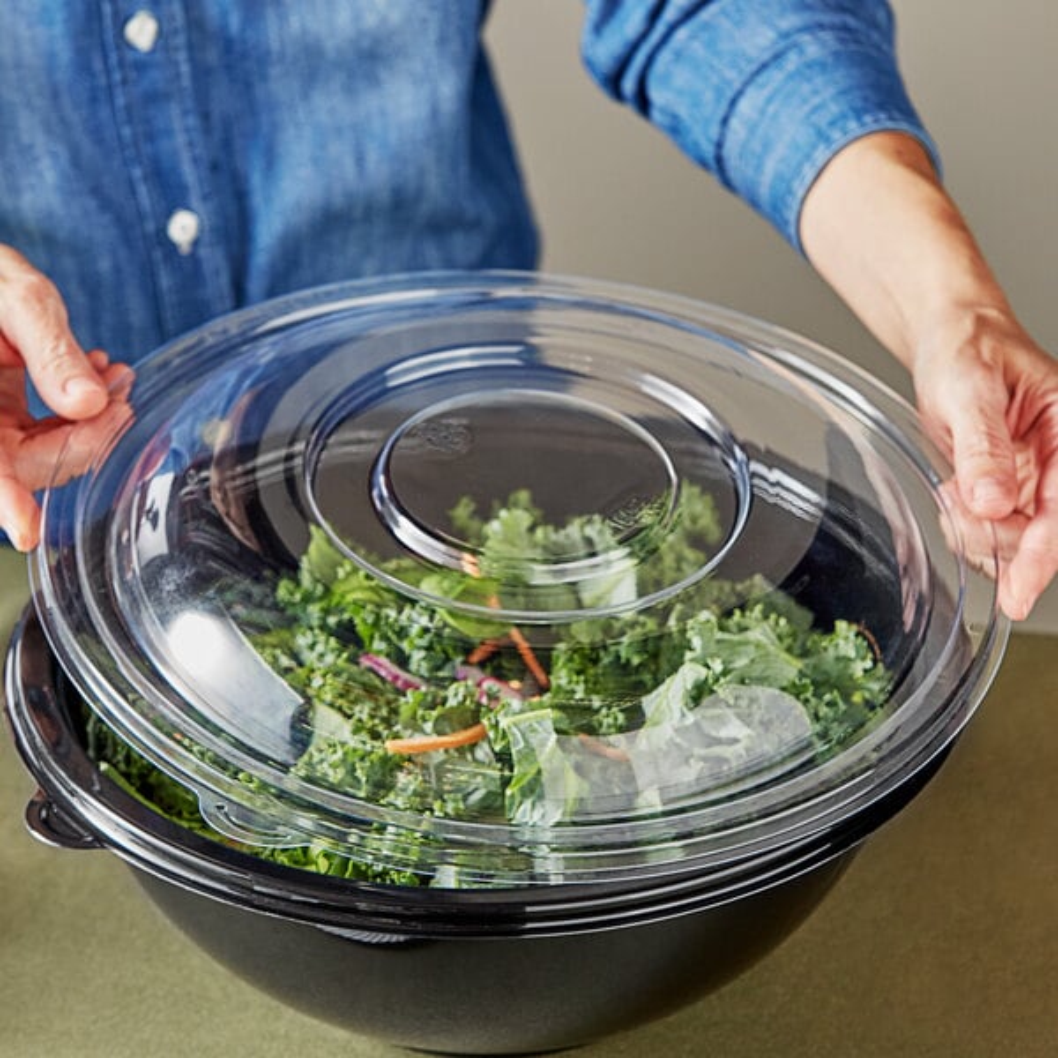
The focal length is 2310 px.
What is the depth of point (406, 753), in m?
0.741
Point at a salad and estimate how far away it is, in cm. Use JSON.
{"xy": [538, 679], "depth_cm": 75.6}
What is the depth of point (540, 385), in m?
0.876
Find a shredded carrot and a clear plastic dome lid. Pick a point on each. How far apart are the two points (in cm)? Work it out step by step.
Shredded carrot: at (438, 741), depth ~ 74.3 cm
Clear plastic dome lid: at (515, 584), depth ~ 78.3 cm
Offset in the image plane ~ 5.5 cm
Depth offset = 78.3 - 74.3 = 4.0 cm
Distance = sqrt(offset in the image plane**2 + depth offset**2) = sqrt(5.5**2 + 4.0**2) = 6.8 cm
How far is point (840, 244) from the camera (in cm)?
104.3
